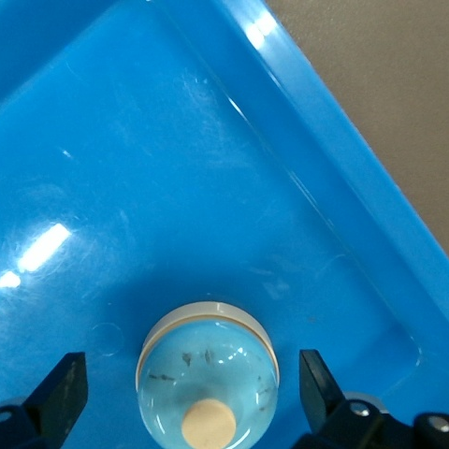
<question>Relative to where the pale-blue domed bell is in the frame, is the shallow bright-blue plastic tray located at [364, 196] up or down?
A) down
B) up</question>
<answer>B)</answer>
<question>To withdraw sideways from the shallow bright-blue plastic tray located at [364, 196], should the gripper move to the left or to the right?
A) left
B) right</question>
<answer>A)</answer>
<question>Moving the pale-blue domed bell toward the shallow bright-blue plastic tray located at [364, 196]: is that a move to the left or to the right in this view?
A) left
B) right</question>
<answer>B)</answer>
